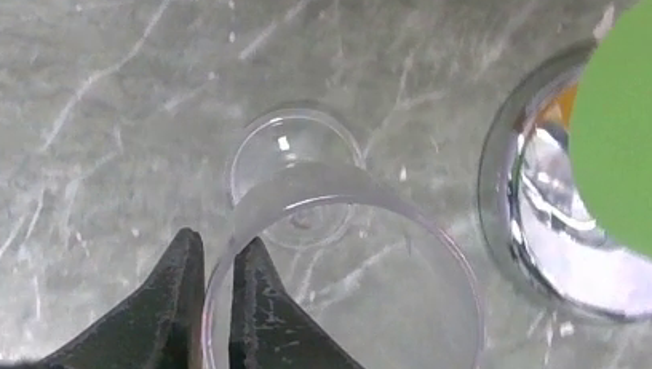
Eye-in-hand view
**How do point [417, 13] and point [5, 59] compare, which is closer to the camera?**
point [5, 59]

**Along the viewing direction, how far away is point [540, 141], in cm? Just the number.**
35.5

**What's the depth of point [494, 119] in this frame, in cm? Just the number.**
36.8

**Estimate how far from the lens point [2, 329] is. Measure in cm. Just the number.**
31.3

**What is the depth value of point [160, 286], in cm? Just the number.**
10.6

